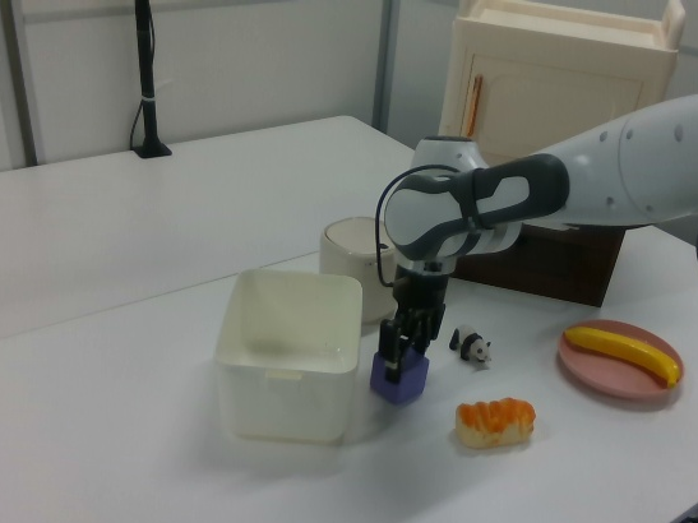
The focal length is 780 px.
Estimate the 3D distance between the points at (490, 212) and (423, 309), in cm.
28.0
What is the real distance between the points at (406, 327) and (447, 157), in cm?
24.2
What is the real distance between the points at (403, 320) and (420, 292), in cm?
4.7
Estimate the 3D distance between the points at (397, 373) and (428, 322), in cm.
8.5
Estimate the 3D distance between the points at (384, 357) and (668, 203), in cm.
47.6
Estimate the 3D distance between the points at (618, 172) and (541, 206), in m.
0.079
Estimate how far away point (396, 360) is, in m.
1.090
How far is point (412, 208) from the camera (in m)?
0.880
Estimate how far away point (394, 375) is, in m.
1.108
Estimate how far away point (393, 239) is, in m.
0.913
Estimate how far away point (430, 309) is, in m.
1.067
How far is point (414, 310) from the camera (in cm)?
107.4
